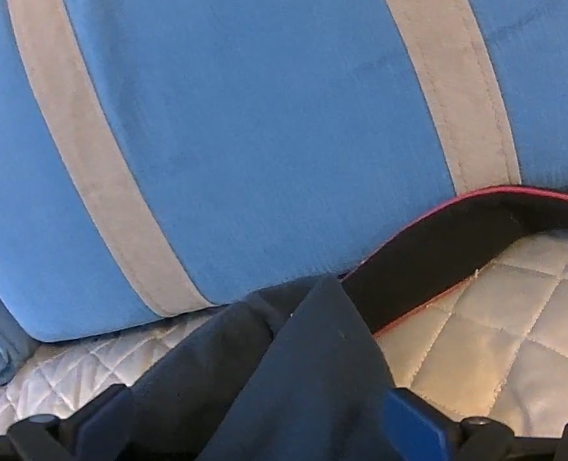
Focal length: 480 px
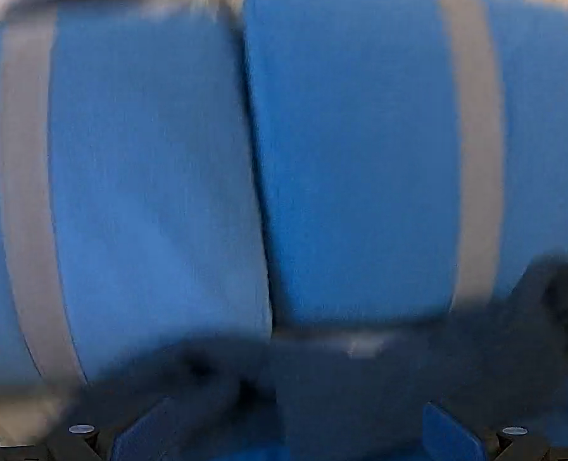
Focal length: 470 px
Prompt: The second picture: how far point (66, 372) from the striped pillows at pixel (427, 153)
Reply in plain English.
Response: The distance of point (66, 372) from the striped pillows at pixel (427, 153) is about 40.0 cm.

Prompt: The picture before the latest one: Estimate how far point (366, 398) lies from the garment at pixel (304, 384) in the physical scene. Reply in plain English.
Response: Point (366, 398) lies at a distance from the garment at pixel (304, 384) of about 2.4 cm.

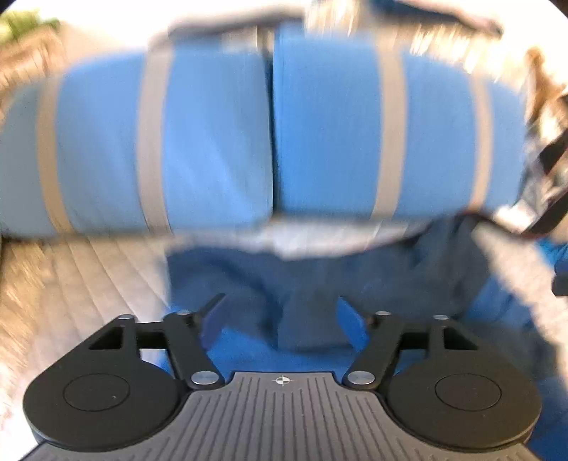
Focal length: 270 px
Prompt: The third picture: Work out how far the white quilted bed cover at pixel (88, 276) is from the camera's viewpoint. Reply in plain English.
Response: The camera is separated from the white quilted bed cover at pixel (88, 276) by 33.8 cm.

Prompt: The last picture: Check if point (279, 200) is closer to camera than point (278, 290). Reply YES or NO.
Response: NO

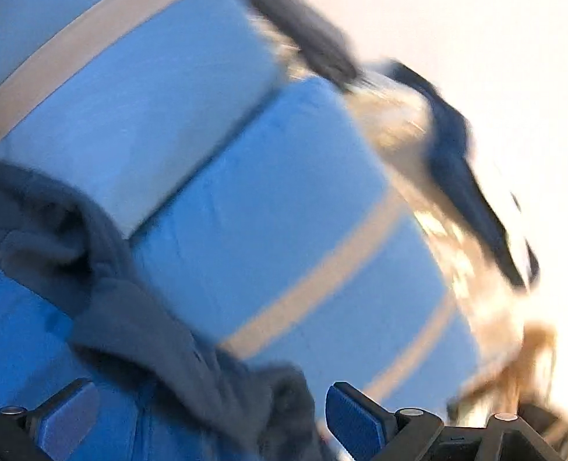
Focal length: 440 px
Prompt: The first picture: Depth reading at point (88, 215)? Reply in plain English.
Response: By my estimate, point (88, 215) is 30.9 cm from the camera.

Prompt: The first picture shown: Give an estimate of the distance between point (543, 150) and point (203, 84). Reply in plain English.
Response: From point (543, 150) to point (203, 84) it is 19.4 cm.

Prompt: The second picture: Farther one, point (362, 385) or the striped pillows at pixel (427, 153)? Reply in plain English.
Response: Of point (362, 385) and the striped pillows at pixel (427, 153), the one sitting further away is the striped pillows at pixel (427, 153).

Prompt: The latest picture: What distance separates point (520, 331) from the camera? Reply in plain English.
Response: Measured from the camera, point (520, 331) is 87.6 cm away.

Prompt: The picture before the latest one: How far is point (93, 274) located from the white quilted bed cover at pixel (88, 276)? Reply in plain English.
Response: The vector from point (93, 274) to the white quilted bed cover at pixel (88, 276) has a length of 0.8 cm.

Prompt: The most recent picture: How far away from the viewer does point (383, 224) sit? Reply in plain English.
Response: The z-distance from the camera to point (383, 224) is 58.2 cm.

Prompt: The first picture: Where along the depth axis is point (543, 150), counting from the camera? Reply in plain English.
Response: From the lens, point (543, 150) is about 24.6 cm away.

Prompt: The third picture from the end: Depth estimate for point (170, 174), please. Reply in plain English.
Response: Point (170, 174) is at a depth of 40.2 cm.

